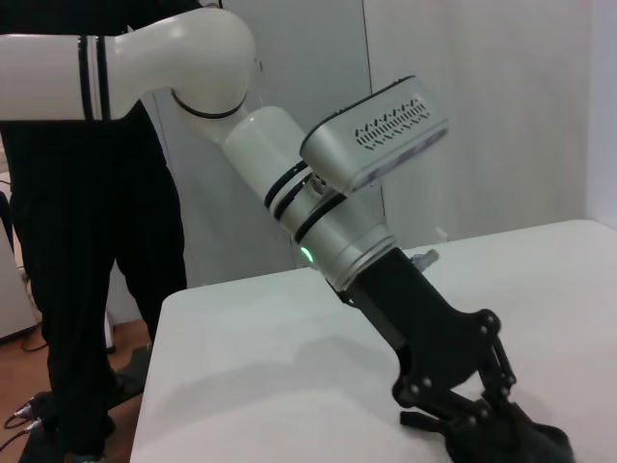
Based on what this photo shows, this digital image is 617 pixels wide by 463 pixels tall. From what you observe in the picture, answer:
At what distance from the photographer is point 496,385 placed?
39.7cm

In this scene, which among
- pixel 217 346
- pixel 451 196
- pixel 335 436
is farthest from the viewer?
pixel 451 196

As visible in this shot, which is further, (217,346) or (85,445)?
(85,445)

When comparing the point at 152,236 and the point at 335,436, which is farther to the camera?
the point at 152,236

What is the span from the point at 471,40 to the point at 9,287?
1.840 metres

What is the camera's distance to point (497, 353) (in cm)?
40.1

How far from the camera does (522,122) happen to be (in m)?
1.154

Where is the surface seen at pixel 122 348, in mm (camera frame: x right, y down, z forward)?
(-660, 397, 2025)

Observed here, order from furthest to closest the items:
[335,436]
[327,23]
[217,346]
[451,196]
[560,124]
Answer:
1. [327,23]
2. [451,196]
3. [560,124]
4. [217,346]
5. [335,436]

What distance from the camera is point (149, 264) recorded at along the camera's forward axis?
1.440 metres

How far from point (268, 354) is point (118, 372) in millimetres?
1387

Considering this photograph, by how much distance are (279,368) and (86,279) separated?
0.911 metres

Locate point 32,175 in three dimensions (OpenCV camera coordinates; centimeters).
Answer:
(-58.0, -12.0, 121.1)

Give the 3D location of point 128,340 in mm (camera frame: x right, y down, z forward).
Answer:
(-655, 375, 2069)

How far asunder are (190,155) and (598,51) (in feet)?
4.347

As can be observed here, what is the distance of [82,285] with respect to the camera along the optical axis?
1323 millimetres

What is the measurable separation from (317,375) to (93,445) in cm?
117.7

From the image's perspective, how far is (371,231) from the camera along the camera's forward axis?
412 mm

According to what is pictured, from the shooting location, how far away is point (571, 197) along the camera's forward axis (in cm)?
106.0

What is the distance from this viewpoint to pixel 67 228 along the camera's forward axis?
126.7cm

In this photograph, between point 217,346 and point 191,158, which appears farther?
point 191,158

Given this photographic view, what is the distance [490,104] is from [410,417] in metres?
0.953

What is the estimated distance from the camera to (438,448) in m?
0.428
